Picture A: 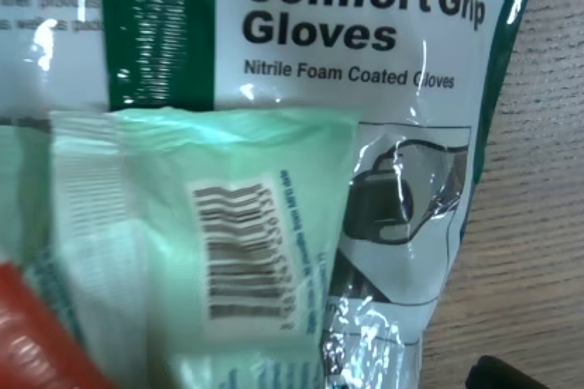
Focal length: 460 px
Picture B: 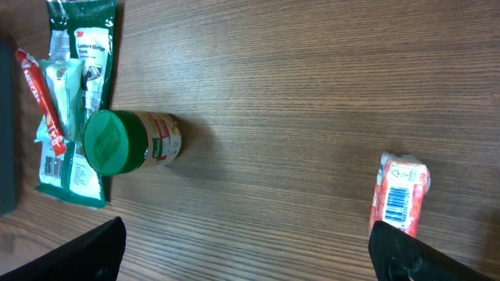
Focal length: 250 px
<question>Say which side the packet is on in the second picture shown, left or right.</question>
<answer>Left.</answer>
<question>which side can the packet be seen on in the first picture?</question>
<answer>Left.</answer>
